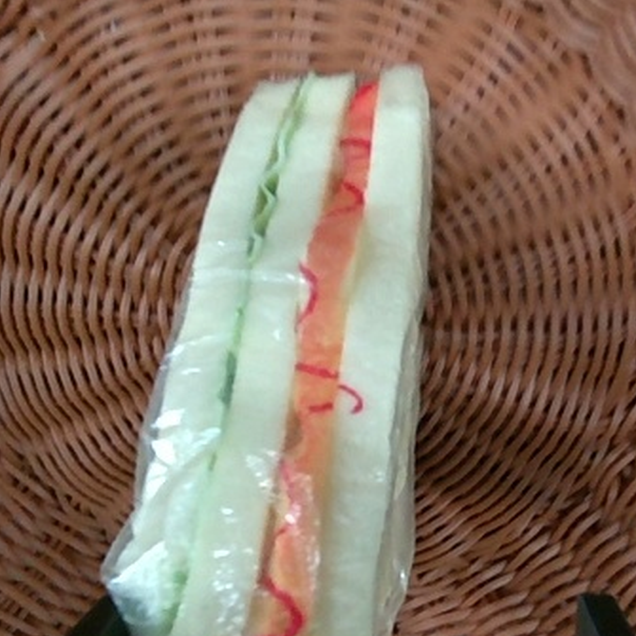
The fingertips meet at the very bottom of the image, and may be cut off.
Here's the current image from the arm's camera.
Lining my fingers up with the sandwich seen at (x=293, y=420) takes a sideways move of 1.3 centimetres left.
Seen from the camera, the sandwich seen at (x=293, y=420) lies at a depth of 14.2 centimetres.
